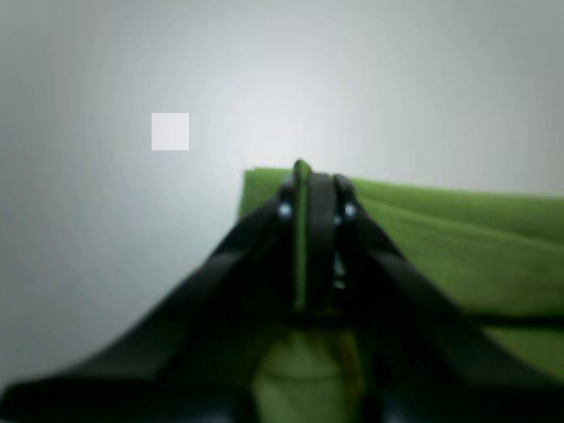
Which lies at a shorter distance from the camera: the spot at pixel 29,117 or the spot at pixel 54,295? The spot at pixel 54,295
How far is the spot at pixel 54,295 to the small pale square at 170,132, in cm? About 8.5 cm
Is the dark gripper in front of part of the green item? Yes, it is
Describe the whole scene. A dark gripper reaches in from the bottom of the view, over a green item that looks like cloth. The surface behind is plain and pale grey, with a small, lighter square on the left side. The picture is rather blurry.
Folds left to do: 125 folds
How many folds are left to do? 125 folds
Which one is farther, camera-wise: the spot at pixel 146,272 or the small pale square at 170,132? The small pale square at 170,132
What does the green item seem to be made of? Fabric or cloth
